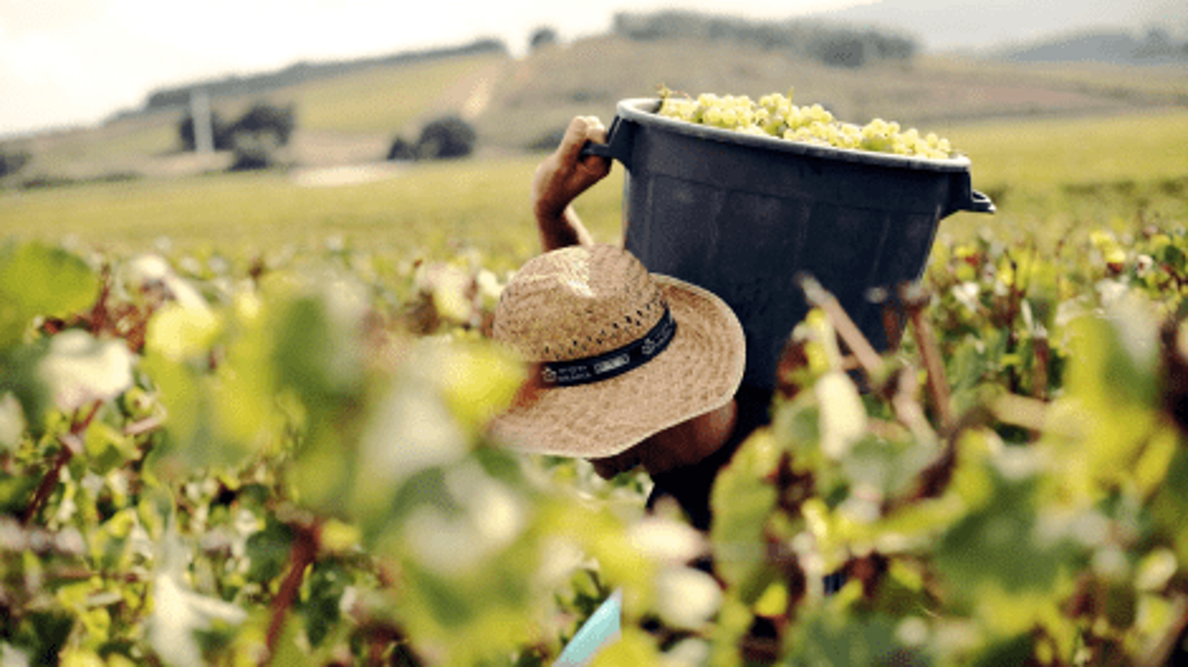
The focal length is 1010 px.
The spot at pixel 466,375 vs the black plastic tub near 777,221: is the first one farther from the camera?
no
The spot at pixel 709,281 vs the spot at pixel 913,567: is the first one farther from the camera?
yes
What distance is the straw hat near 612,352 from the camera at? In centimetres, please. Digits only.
130
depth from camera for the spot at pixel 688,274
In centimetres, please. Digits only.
142
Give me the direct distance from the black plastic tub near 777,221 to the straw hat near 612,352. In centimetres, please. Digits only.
27
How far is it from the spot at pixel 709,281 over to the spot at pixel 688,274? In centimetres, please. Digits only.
3
